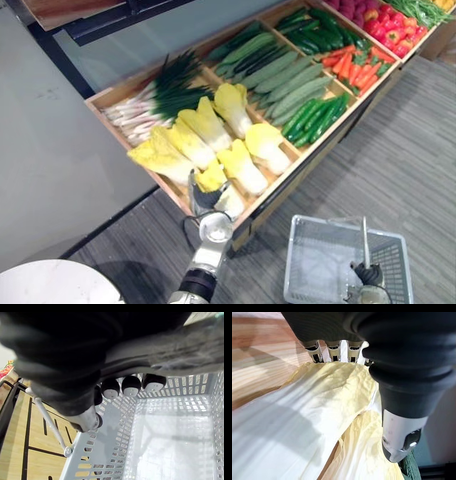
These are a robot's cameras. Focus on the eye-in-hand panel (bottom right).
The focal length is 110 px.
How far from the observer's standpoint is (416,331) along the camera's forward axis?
0.04m

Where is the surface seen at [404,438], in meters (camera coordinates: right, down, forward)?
(0.043, 0.030, 0.080)

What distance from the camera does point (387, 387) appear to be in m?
0.06

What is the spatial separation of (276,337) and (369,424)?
187mm

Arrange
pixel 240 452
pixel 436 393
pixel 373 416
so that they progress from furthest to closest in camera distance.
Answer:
pixel 373 416, pixel 240 452, pixel 436 393

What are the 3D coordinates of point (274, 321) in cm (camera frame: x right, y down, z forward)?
(-9.0, -9.6, 13.0)

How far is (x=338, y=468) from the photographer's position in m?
0.14

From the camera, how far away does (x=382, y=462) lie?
0.493ft

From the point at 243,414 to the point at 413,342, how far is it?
0.446 ft

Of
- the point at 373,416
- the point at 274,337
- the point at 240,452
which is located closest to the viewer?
the point at 240,452

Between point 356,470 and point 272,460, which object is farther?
point 356,470

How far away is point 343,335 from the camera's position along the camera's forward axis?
0.08m

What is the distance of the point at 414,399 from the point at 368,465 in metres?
0.12

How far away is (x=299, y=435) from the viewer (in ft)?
0.34

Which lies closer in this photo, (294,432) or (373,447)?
(294,432)

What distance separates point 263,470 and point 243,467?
1.5 centimetres

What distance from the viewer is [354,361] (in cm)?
15.0

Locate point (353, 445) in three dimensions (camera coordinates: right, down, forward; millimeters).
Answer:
(9, 72, 164)

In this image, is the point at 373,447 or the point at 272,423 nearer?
the point at 272,423

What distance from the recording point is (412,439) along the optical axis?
7.9 cm

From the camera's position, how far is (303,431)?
0.10m

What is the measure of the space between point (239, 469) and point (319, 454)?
59 mm

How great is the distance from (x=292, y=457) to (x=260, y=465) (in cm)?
2.3
